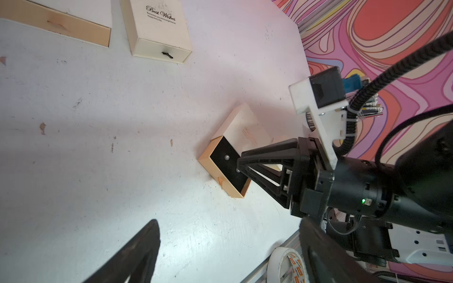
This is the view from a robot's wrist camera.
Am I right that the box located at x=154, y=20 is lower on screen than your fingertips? No
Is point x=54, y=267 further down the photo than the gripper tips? Yes
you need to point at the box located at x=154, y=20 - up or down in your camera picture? Up
